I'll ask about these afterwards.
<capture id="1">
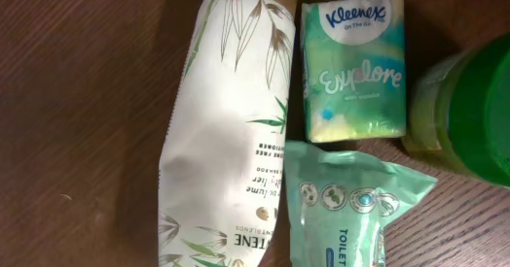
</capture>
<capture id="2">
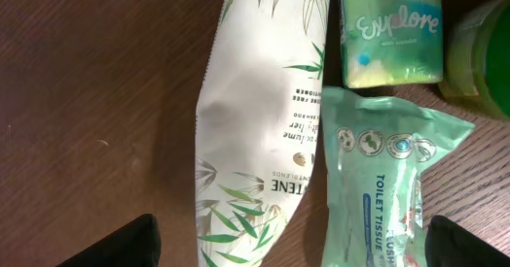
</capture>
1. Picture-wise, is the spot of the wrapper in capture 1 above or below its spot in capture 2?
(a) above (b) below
(b) below
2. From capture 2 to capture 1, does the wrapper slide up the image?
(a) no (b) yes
(a) no
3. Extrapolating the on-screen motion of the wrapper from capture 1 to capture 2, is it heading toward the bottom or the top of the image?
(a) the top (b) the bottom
(a) the top
